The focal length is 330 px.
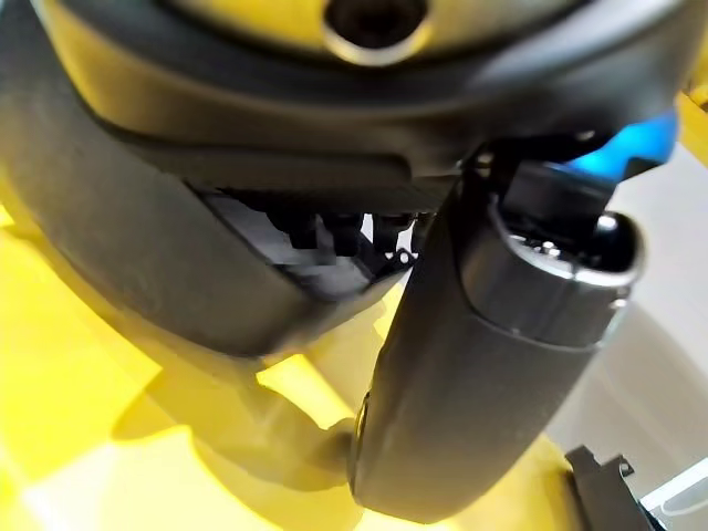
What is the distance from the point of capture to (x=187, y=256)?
0.078 meters

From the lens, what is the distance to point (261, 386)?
0.102m

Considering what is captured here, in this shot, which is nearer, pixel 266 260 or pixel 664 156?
pixel 664 156

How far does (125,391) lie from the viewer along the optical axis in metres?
0.083

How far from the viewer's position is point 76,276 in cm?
8.8

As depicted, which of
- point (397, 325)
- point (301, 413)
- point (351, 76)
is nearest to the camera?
point (351, 76)

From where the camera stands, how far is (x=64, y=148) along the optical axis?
0.068 meters

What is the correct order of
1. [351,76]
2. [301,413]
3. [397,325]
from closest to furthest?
[351,76]
[397,325]
[301,413]

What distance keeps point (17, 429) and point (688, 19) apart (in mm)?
127

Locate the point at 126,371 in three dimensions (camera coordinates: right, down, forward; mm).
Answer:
(-62, 23, 86)

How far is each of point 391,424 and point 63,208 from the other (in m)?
0.089

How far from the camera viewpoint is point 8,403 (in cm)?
6.6

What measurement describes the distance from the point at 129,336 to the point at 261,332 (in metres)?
0.034

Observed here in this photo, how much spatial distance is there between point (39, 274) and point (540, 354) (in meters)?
0.113

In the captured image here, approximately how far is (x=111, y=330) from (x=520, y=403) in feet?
0.318

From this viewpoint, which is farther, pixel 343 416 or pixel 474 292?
pixel 343 416

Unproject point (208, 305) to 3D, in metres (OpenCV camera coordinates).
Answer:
(-0.042, 0.006, 0.087)

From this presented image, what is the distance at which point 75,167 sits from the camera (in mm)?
71

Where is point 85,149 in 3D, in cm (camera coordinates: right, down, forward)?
(-5.8, -2.7, 6.8)

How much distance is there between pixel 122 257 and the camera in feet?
0.269

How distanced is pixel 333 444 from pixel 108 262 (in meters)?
0.079

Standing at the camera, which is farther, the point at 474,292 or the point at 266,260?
the point at 266,260

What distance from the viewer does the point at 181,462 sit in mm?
88
